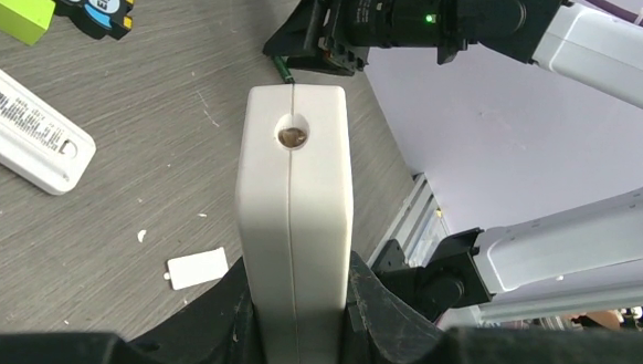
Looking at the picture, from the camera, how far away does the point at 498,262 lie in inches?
19.60

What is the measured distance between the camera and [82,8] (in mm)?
350

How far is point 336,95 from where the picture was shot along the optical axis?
0.091m

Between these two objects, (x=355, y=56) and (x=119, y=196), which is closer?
(x=119, y=196)

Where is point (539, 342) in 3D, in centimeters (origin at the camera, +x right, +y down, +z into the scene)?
(1.6, 1.1, 3.4)

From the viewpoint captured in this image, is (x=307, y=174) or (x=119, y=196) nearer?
(x=307, y=174)

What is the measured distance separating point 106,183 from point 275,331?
0.285 meters

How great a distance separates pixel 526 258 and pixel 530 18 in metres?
0.231

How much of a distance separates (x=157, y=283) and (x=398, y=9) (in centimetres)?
32.8

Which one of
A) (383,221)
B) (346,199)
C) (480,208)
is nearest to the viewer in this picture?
(346,199)

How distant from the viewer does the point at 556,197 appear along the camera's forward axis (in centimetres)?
76.4

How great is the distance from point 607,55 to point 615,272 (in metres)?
0.459

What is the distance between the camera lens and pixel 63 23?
35.2cm

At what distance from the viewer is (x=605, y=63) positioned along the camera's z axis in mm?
400

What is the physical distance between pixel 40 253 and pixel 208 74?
0.239 meters

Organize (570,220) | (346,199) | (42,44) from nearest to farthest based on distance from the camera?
(346,199) < (42,44) < (570,220)

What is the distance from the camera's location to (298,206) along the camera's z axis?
0.079 meters

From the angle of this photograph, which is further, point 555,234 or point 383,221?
point 383,221

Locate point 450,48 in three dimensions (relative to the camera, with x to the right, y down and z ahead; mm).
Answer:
(121, -126, 456)

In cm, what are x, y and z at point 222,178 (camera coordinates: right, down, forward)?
(-9.3, -0.3, 44.5)

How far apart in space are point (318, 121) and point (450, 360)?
0.055 m

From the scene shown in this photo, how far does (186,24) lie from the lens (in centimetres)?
46.2

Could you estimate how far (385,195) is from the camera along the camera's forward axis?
713mm
